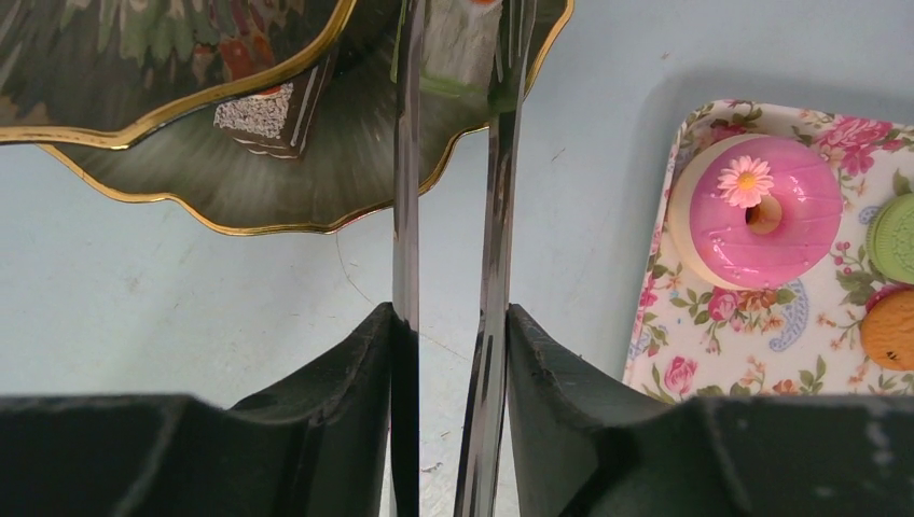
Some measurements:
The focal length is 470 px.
<question>In the camera image, with column numbers increasing leftward, does the pink doughnut at (750, 248) have a larger or smaller column number than the gripper?</question>
<answer>Smaller.</answer>
<question>Which of the green macaron at (889, 234) or the pink doughnut at (750, 248) would a right-to-left scan of the image pass over second?</question>
<answer>The pink doughnut.</answer>
<question>To centre the flowered tray at (724, 341) in the photo, should the camera be panned right or left?</question>
<answer>Right.</answer>
